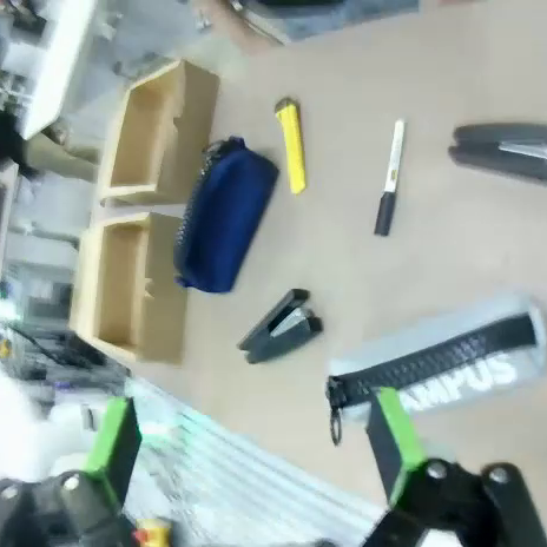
is the stapler at (291, 324) over 40 mm wide

Yep.

